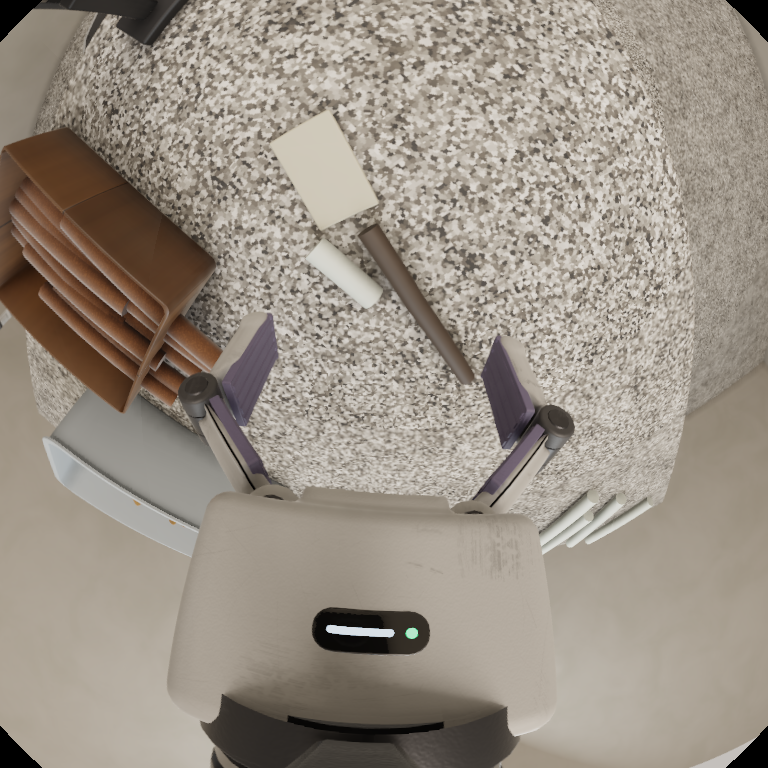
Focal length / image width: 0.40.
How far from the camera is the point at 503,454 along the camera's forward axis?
0.464 m

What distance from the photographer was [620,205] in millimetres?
192

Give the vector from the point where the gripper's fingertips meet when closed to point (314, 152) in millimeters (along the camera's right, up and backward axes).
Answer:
(-53, 159, -52)

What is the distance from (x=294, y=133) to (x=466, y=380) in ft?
0.946

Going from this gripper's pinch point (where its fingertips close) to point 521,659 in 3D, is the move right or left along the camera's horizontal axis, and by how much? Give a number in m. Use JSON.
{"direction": "right", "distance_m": 0.024}

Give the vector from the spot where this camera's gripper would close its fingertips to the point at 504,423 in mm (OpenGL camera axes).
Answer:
(47, -33, 23)

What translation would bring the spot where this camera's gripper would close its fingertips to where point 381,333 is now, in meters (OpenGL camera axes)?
(-0.002, 0.033, -0.178)

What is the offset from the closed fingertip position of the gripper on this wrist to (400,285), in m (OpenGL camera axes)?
(0.014, 0.065, -0.117)

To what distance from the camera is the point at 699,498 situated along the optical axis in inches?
47.71

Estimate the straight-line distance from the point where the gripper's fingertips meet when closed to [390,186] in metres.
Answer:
0.158

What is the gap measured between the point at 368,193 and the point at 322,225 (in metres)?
0.047

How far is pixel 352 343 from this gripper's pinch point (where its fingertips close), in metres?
0.192

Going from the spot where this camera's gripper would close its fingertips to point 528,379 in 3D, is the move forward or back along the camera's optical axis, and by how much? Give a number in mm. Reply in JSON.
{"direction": "back", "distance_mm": 28}

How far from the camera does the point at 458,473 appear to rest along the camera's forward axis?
0.506 m

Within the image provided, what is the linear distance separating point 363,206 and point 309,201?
0.044 meters

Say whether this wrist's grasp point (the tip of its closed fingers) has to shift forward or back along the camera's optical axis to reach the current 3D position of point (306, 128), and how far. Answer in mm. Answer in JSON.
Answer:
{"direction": "forward", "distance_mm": 37}

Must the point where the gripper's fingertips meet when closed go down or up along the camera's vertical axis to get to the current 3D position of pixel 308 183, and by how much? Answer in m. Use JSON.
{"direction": "up", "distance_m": 0.141}

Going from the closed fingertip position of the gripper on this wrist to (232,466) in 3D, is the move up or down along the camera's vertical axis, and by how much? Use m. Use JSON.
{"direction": "down", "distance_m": 0.041}

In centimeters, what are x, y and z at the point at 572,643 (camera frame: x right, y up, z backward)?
(125.8, -173.2, -127.0)

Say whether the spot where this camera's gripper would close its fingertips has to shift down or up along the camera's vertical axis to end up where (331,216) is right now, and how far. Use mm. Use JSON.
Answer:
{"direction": "up", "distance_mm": 119}
